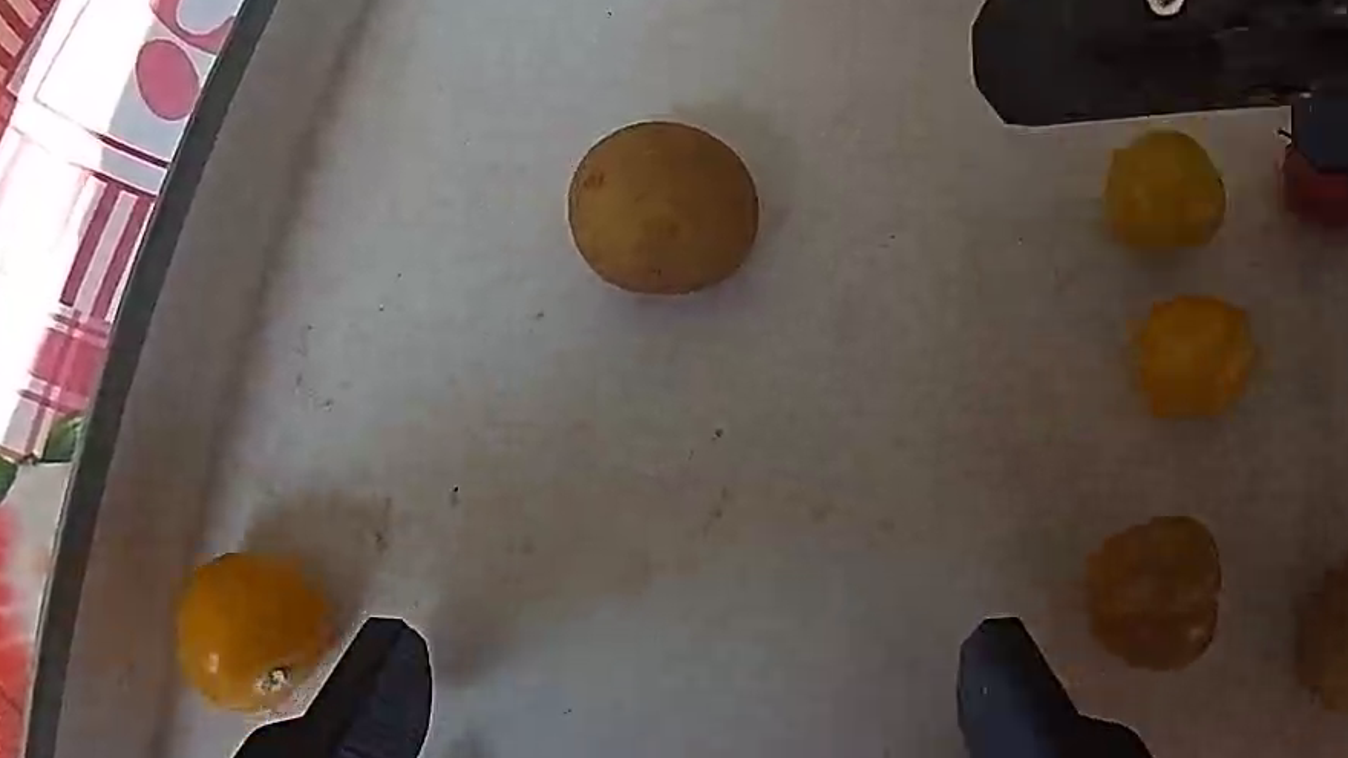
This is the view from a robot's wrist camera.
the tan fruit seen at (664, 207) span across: 2.7 cm
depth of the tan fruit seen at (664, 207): 12.9 cm
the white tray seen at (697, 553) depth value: 13.5 cm
